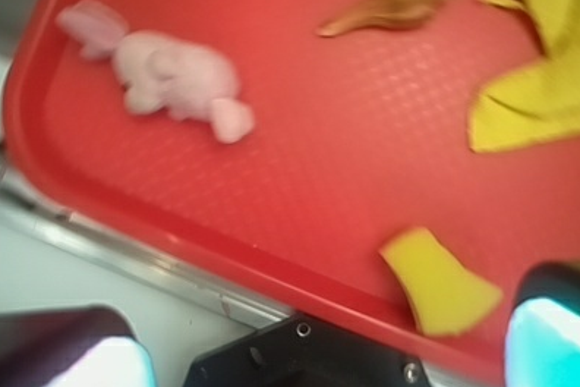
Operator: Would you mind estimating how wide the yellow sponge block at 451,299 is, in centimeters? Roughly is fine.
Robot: 3 cm
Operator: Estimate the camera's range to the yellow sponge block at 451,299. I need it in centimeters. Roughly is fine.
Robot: 23 cm
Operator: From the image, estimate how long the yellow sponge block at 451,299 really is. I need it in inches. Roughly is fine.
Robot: 2 in
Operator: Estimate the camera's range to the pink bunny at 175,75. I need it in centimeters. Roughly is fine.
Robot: 23 cm
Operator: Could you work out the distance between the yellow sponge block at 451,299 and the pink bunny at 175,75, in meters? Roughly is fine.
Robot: 0.17 m
